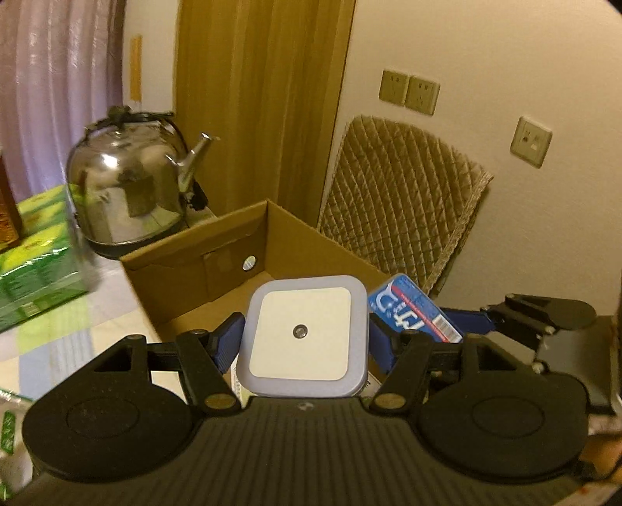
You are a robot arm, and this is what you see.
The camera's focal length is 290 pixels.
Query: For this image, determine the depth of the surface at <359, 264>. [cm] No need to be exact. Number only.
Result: 31
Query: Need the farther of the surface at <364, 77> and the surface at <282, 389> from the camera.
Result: surface at <364, 77>
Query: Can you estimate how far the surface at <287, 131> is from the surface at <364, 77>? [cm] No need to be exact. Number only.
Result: 28
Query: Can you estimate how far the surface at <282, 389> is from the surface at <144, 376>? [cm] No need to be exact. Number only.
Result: 6
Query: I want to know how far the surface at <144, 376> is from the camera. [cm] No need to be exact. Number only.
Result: 7
